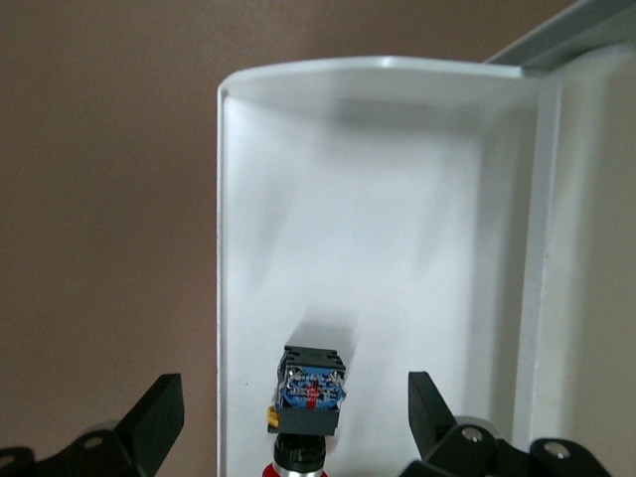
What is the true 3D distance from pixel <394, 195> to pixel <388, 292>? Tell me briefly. Approximately 6.1 centimetres.
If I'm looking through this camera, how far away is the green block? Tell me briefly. I can't answer that: there isn't a green block in the photo.
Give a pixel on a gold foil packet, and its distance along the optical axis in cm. I'd need a view that shows the gold foil packet, and this one doesn't.
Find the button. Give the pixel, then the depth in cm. <294, 421>, 21.3 centimetres
